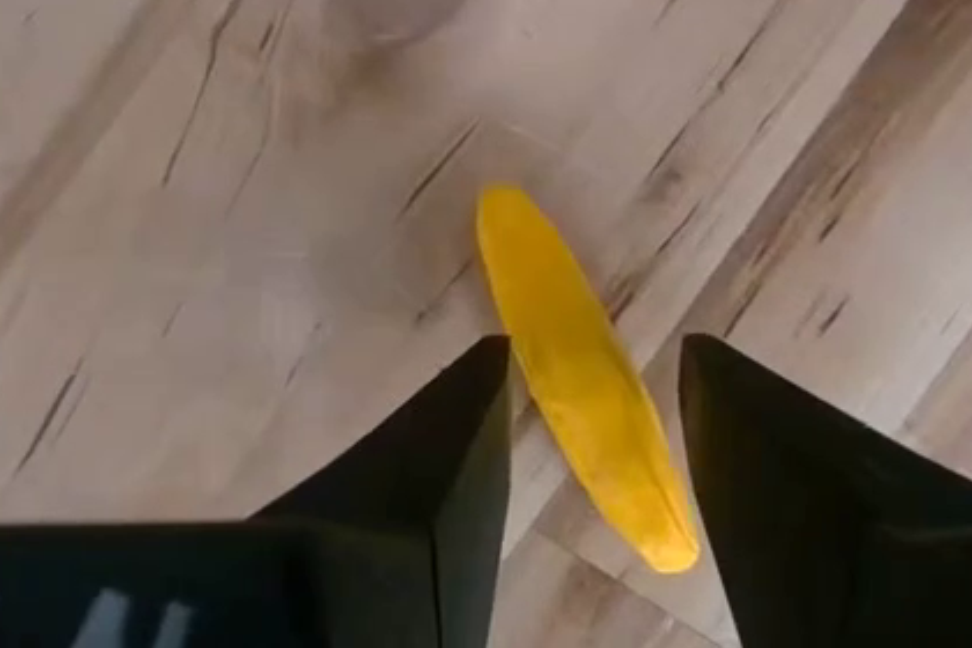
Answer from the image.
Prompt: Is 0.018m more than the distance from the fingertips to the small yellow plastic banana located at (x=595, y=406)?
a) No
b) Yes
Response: b

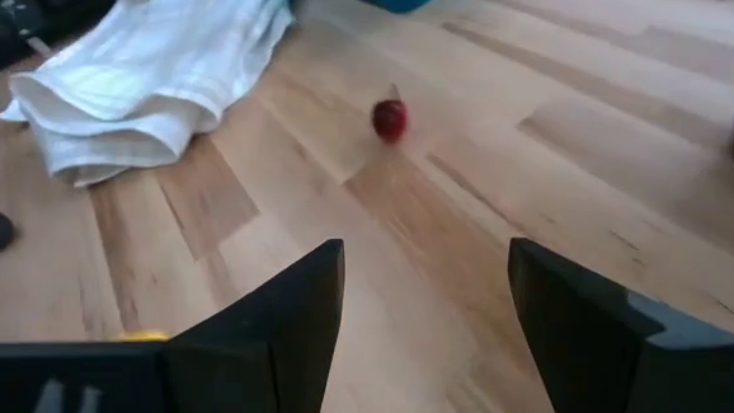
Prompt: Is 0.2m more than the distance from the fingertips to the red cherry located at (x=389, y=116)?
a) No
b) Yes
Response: b

